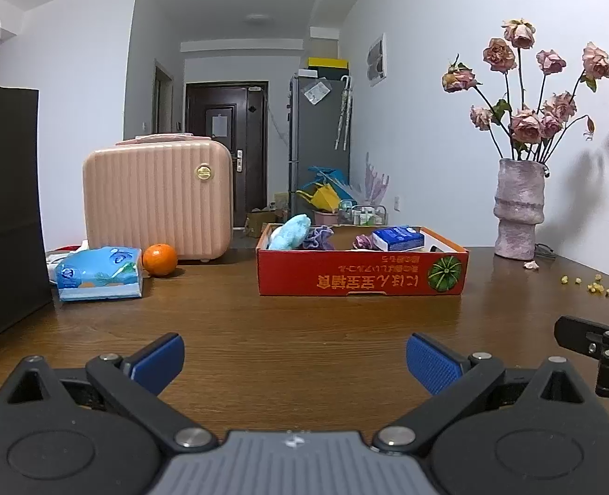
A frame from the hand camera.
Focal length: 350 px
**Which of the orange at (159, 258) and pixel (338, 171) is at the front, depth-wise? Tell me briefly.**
Pretty sure it's the orange at (159, 258).

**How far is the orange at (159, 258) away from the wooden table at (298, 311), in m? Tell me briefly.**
Roughly 0.271 meters.

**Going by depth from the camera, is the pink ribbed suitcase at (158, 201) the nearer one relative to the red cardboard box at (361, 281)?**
nope

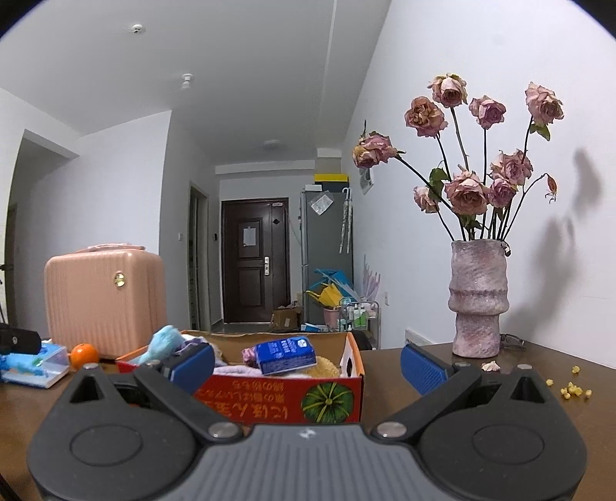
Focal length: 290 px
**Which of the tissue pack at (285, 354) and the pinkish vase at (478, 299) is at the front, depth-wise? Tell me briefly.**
Pretty sure it's the tissue pack.

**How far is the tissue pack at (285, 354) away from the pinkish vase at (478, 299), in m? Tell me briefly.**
Roughly 0.382 meters.

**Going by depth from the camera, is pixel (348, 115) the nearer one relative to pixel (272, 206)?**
yep

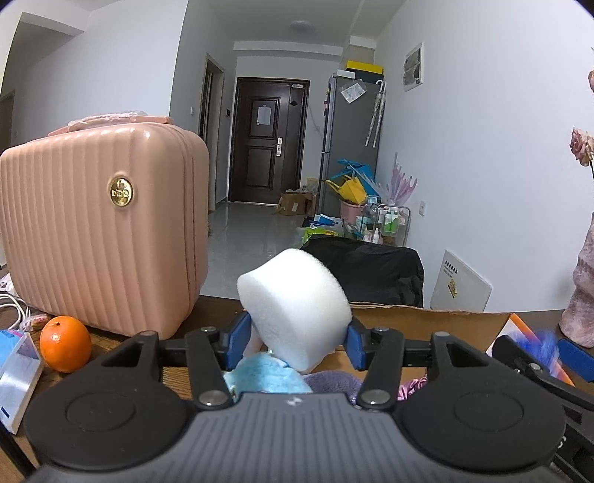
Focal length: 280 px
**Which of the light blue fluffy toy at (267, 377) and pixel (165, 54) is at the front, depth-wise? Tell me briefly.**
Pretty sure it's the light blue fluffy toy at (267, 377).

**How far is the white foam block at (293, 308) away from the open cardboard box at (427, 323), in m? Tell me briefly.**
Roughly 0.235 meters.

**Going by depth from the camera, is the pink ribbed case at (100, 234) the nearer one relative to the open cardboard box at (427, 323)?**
yep

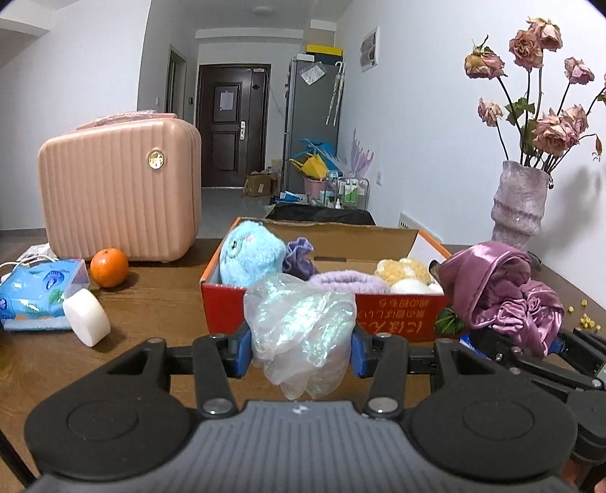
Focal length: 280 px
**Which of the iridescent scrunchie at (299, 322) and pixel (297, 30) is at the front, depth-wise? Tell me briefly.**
Pretty sure it's the iridescent scrunchie at (299, 322).

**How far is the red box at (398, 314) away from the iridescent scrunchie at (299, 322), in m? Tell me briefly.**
Roughly 0.196 meters.

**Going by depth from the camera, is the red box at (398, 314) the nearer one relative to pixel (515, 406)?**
nope

